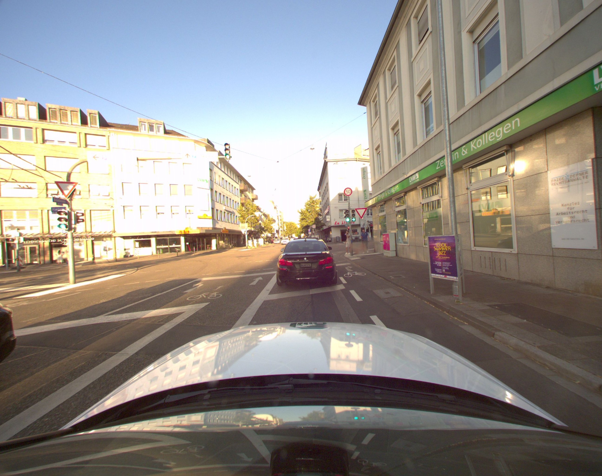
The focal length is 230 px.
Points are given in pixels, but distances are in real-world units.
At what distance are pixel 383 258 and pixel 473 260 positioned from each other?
5.53 m

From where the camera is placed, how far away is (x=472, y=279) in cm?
596

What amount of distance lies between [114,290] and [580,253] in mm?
12281

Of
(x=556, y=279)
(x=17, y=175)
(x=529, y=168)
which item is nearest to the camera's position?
(x=556, y=279)

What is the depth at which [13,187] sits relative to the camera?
25480 mm

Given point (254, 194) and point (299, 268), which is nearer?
point (299, 268)

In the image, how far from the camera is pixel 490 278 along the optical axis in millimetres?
5875

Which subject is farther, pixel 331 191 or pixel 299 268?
pixel 331 191

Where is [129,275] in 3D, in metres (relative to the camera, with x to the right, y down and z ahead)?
(-9.18, 1.99, 11.78)

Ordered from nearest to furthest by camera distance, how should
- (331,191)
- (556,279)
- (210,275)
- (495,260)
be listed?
(556,279) < (495,260) < (210,275) < (331,191)

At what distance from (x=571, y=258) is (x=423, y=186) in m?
5.66

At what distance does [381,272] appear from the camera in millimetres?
7903

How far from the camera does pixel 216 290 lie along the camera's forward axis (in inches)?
271

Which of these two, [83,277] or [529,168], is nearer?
[529,168]

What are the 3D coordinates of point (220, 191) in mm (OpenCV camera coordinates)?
(-14853, -7802, 39449)

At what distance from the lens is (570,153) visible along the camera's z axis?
4223 millimetres

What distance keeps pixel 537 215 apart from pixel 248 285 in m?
7.58

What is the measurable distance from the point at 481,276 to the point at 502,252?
2.59 feet

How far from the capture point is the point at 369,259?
40.4 ft

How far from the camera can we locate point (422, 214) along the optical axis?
966 cm

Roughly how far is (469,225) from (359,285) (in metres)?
3.87

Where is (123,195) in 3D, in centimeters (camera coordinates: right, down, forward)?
(-2383, -528, 2947)

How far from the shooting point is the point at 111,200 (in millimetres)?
28864
